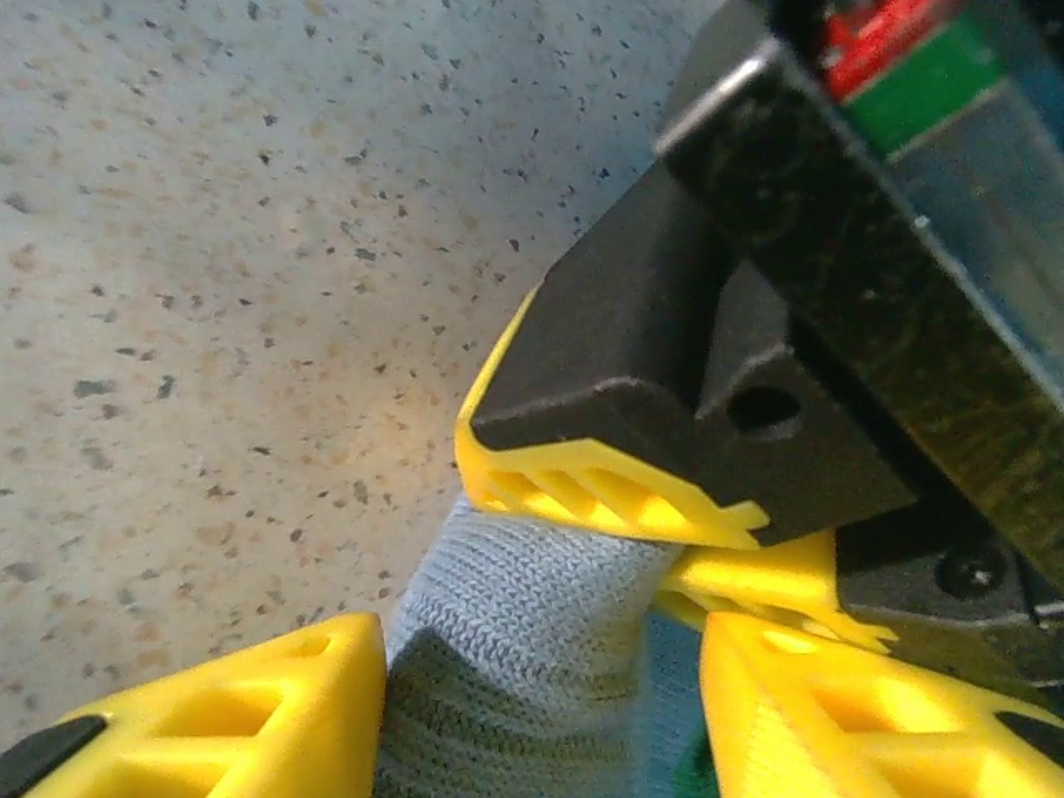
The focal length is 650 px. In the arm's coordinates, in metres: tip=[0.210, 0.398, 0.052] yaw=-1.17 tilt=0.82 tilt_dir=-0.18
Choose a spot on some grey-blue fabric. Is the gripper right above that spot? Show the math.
Grey-blue fabric: pixel (516, 632)
Where the gripper would land: (544, 647)
Error right in the image ≈ -0.004 m
Error up in the image ≈ 0.002 m
Image right, in the arm's axes = (cos(yaw), sin(yaw)) = (cos(-1.17), sin(-1.17)) = (0.390, -0.921)
Image up, in the arm's axes = (-sin(yaw), cos(yaw)) = (0.921, 0.390)
Move = error right × image right + error up × image up = -0.004 × (0.390, -0.921) + 0.002 × (0.921, 0.390) = (0.000, 0.004) m
Target = tip + move = (0.210, 0.398) + (0.000, 0.004) = (0.210, 0.402) m
Distance to move = √(0.000² + 0.004²) = 0.004 m
Lined up (within 0.02 m)? 0.004 < 0.02, so yes
